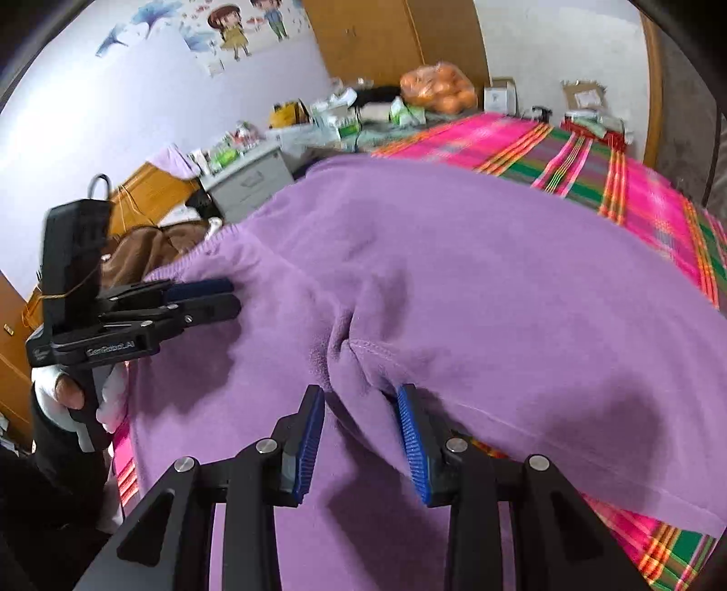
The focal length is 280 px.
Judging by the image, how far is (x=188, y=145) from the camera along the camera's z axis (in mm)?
1102

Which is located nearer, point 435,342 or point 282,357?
point 435,342

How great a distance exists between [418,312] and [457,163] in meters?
0.223

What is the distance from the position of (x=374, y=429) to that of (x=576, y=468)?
10.3cm

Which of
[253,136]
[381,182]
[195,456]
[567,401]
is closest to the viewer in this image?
[567,401]

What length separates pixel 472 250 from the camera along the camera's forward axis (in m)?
0.179

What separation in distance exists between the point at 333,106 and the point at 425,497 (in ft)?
3.589

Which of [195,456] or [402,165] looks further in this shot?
[402,165]

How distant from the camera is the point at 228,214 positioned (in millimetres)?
1122

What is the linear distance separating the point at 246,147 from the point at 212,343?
4.592 feet

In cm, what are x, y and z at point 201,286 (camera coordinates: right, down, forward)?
(-13.4, -2.8, 20.8)

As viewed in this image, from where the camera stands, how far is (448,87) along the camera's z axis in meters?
0.702

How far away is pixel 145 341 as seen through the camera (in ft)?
0.412

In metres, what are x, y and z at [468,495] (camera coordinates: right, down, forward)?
(0.027, 0.044, 0.056)

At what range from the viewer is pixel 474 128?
1.129ft

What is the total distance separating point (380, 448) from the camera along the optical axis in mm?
117

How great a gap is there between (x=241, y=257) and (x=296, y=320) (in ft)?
0.392

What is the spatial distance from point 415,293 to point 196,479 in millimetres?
151

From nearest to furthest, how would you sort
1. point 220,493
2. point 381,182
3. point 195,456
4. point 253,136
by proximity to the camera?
point 220,493
point 195,456
point 381,182
point 253,136

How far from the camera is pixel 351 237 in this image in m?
0.215

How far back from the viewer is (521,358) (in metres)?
0.128

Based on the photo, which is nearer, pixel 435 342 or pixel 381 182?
pixel 435 342

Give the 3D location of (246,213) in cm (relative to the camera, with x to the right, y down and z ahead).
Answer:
(-54.0, -50.0, 117.6)
